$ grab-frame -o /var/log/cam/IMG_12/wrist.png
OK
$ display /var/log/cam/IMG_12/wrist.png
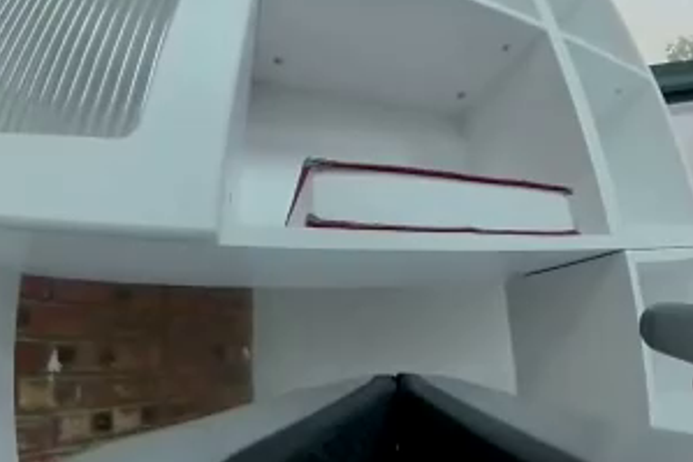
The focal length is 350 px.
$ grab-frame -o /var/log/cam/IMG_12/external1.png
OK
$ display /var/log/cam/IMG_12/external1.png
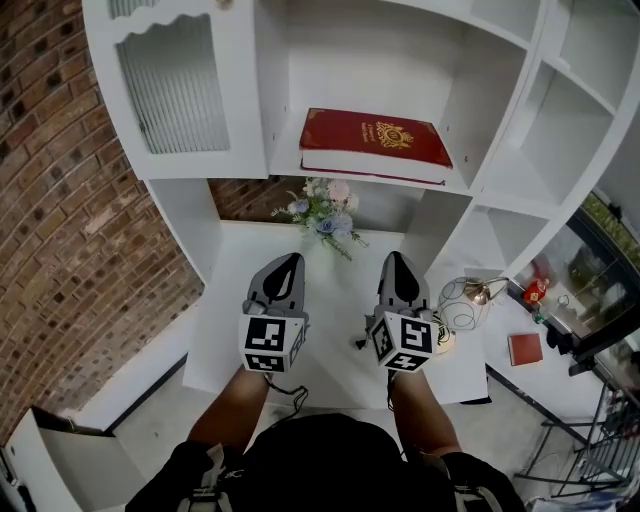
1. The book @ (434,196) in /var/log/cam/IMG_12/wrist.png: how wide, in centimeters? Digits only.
5.2
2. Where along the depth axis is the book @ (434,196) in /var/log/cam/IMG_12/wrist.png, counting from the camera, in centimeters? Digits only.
28.8
